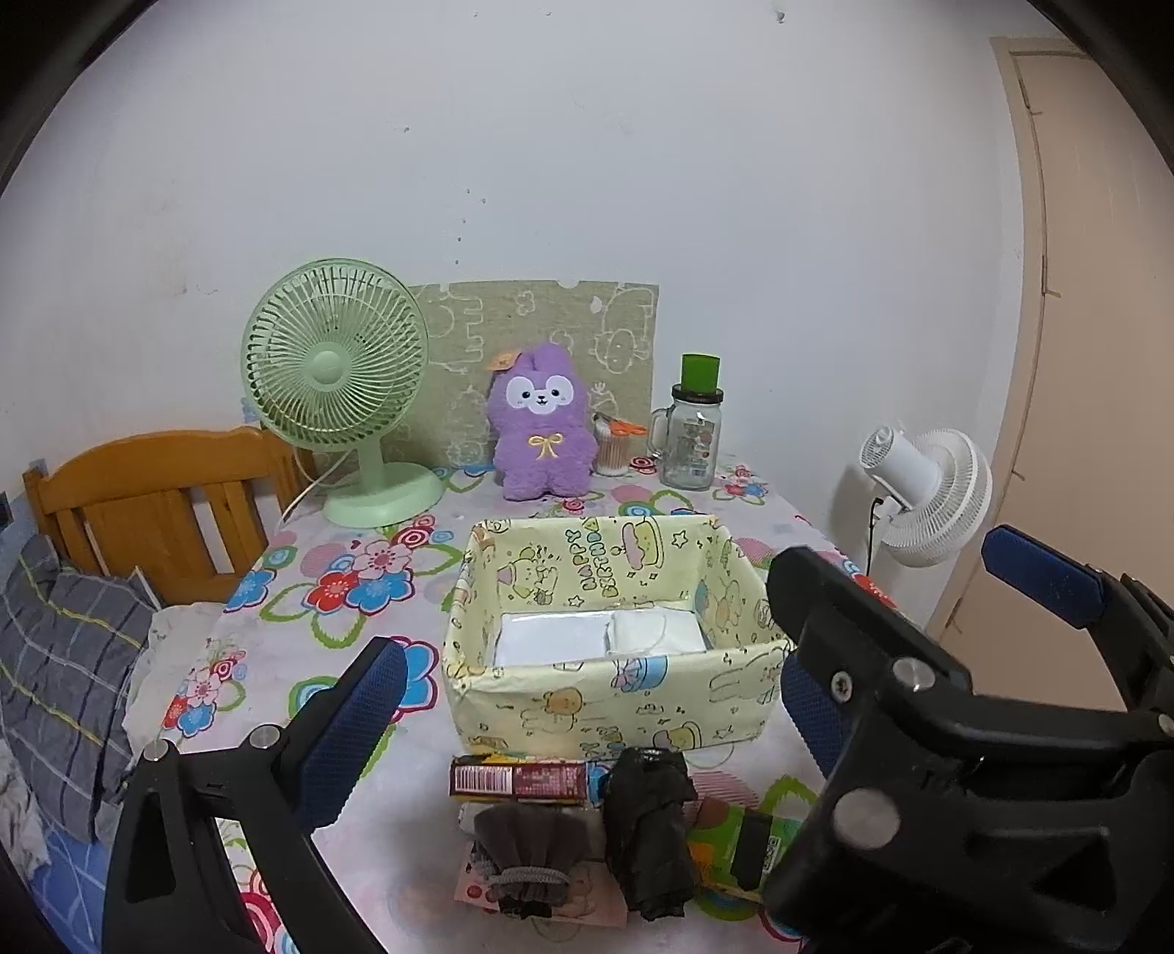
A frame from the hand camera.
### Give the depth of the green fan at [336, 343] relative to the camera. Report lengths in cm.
37.5 centimetres

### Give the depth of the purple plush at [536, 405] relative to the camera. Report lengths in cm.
57.5 centimetres

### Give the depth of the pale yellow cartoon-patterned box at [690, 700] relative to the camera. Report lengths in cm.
23.1 centimetres

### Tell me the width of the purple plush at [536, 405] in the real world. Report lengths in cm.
12.2 centimetres

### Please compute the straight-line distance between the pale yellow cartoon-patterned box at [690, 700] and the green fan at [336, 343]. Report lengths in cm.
43.7 centimetres

